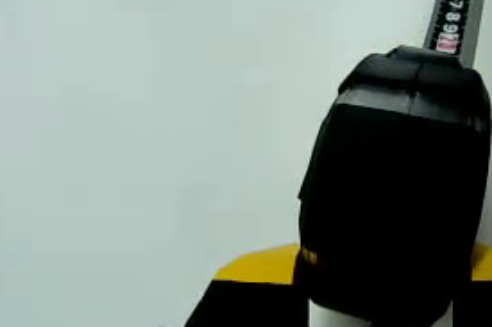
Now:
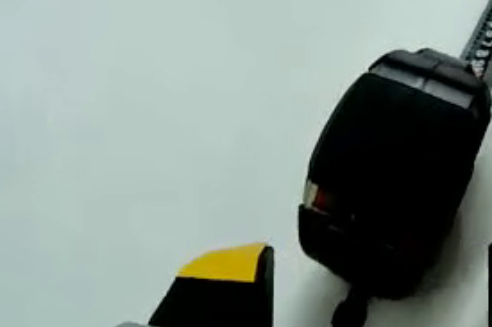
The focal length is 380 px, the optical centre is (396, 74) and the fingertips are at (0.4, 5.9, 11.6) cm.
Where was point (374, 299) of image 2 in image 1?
out of view
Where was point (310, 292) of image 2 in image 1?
[332, 315]
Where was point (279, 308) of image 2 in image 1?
[313, 316]
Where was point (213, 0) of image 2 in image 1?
[160, 22]
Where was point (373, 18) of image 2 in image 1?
[330, 6]
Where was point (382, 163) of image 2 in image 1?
[382, 207]
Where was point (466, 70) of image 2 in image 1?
[451, 64]
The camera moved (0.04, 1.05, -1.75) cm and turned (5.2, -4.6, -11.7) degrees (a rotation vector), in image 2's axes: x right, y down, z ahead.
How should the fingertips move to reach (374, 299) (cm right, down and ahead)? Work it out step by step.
In image 1: out of view, so can't triangulate
Depth ≈ 13.7 cm
Right of the camera ≈ -0.9 cm
Down from the camera ≈ 9.3 cm
From the fingertips = (right, down, depth) − fingertips = (-0.9, 9.3, 13.7) − (0.4, 5.9, 11.6) = (-1.3, 3.4, 2.1) cm
Is that point where the fingertips would close? no
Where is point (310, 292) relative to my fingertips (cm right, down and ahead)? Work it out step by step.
In image 1: (332, 315)
Lens distortion: too large to triangulate
Depth ≈ 13.8 cm
Right of the camera ≈ -3.6 cm
Down from the camera ≈ 9.1 cm
From the fingertips = (right, down, depth) − fingertips = (-3.6, 9.1, 13.8) − (0.4, 5.9, 11.6) = (-4.0, 3.2, 2.2) cm
Is that point where the fingertips would close? no
